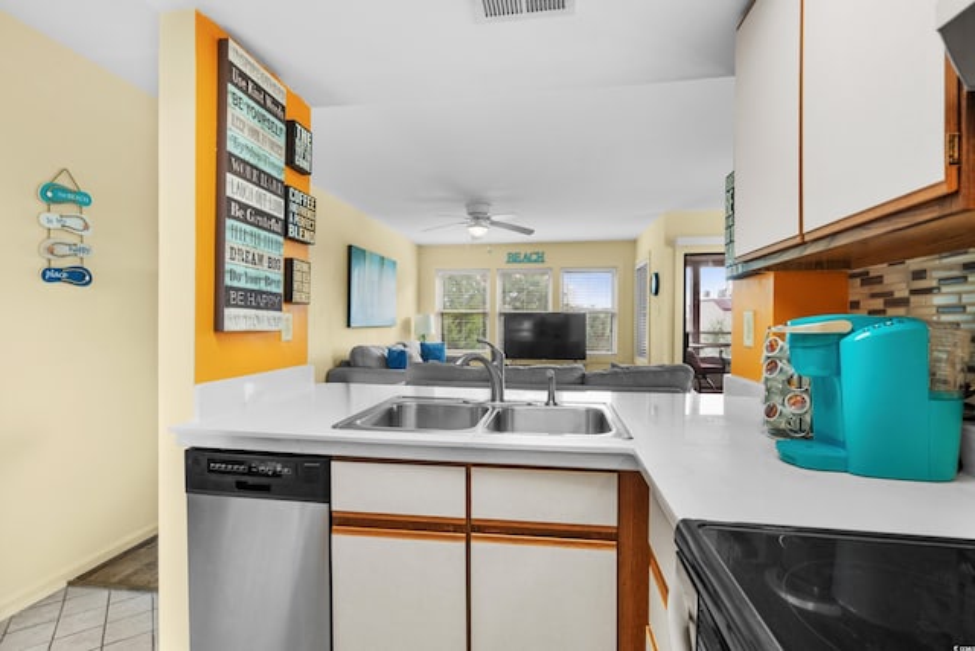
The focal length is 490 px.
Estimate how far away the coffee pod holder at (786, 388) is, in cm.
134.1
